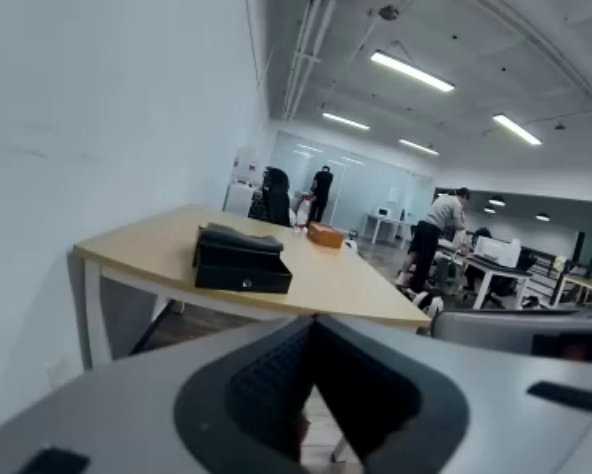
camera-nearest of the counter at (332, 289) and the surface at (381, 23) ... counter at (332, 289)
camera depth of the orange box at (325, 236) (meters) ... 1.27
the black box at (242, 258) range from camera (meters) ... 0.70
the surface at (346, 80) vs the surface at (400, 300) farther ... surface at (346, 80)
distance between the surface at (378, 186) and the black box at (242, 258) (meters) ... 4.62
